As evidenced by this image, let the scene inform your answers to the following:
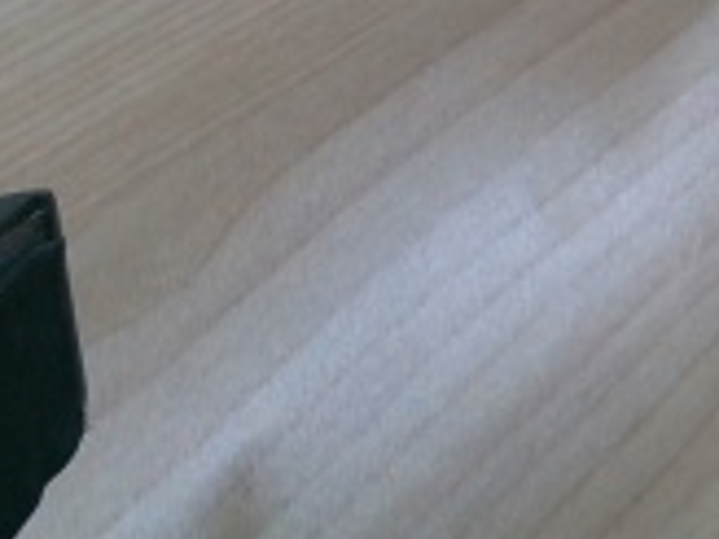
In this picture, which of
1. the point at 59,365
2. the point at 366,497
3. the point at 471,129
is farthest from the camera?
the point at 471,129

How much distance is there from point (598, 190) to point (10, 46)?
0.326ft

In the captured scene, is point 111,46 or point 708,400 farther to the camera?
point 111,46

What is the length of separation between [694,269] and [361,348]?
0.166 feet

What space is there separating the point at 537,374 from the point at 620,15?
6.6 cm

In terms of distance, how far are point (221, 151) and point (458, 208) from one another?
3.8 cm

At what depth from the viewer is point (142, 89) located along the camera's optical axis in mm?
159

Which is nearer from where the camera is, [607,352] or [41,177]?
[607,352]

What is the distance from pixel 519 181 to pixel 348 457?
0.049m

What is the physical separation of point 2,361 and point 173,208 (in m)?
0.068

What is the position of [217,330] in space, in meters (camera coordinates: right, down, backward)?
(-0.020, 0.009, -0.141)

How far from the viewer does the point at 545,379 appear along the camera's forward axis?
0.133 meters

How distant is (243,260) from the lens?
0.475 feet

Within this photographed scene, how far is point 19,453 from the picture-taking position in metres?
0.086

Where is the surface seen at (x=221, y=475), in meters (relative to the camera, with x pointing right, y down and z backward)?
(-0.018, 0.028, -0.132)

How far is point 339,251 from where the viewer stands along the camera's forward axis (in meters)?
0.144

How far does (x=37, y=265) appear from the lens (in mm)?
87

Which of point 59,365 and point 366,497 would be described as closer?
point 59,365

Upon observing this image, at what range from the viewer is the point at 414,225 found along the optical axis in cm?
14.4

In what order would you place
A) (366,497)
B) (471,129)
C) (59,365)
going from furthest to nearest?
(471,129)
(366,497)
(59,365)

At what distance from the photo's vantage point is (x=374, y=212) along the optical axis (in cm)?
14.6

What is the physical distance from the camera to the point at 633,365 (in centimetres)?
13.2

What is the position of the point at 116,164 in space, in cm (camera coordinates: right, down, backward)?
(-3.7, -1.6, -15.3)
